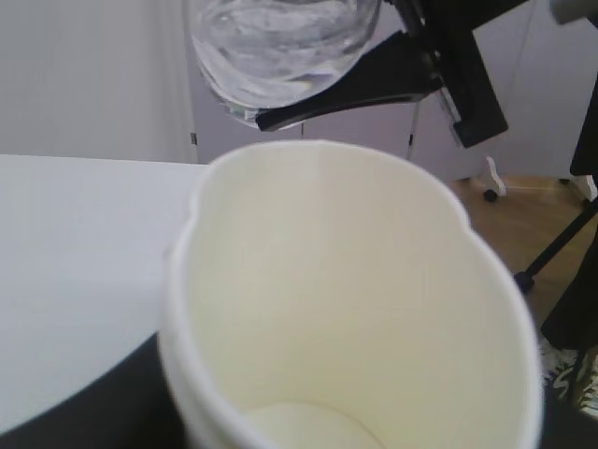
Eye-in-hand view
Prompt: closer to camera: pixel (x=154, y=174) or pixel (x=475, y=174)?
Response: Pixel (x=154, y=174)

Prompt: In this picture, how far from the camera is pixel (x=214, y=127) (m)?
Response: Around 1.47 meters

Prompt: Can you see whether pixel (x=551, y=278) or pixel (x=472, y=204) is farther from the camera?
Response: Pixel (x=472, y=204)

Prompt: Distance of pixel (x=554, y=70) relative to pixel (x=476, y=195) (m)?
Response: Around 0.48 meters

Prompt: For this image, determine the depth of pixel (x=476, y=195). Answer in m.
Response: Around 1.70 meters

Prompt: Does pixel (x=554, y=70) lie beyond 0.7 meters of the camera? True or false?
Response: True

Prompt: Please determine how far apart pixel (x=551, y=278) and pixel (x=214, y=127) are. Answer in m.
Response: Around 1.11 meters

